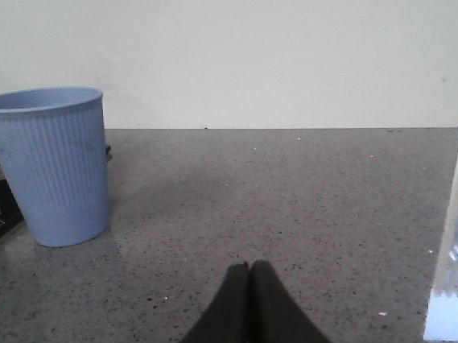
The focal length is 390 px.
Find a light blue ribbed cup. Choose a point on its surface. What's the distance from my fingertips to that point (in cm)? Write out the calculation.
Where the fingertips would meet: at (254, 292), depth ≈ 11.7 cm
Light blue ribbed cup: at (48, 130), depth ≈ 25.3 cm
Forward = object depth - fingertip depth = 25.3 - 11.7 = 13.6 cm
Right of the fingertips ≈ -13.0 cm
Down from the fingertips ≈ -6.6 cm
Straight-line distance = √(forward² + right² + down²) = √(13.6² + (-13.0)² + (-6.6)²) = 19.9 cm
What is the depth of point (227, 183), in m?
0.401
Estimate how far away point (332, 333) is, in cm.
21.1
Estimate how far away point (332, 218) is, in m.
0.326
